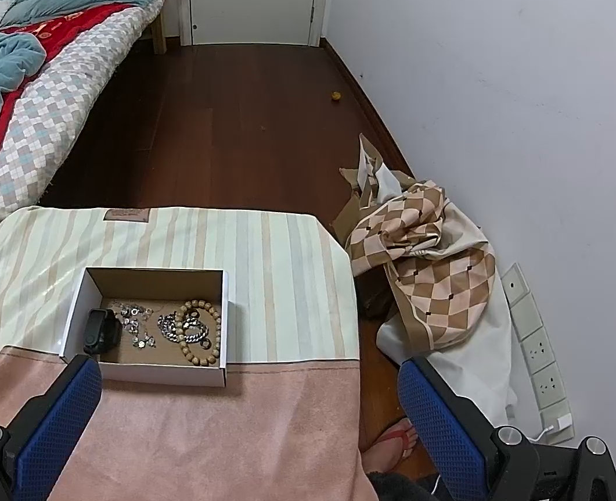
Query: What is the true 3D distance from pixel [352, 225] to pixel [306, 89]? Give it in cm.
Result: 113.3 cm
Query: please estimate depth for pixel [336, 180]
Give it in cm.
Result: 135.3 cm
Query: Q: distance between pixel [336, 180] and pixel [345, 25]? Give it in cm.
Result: 112.5 cm
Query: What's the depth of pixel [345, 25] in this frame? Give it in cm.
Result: 178.1 cm
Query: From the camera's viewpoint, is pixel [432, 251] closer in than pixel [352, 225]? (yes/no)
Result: yes
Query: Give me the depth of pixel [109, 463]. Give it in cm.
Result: 30.2 cm
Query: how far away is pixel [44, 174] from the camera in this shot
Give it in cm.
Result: 58.4 cm
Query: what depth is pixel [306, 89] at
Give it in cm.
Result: 178.5 cm
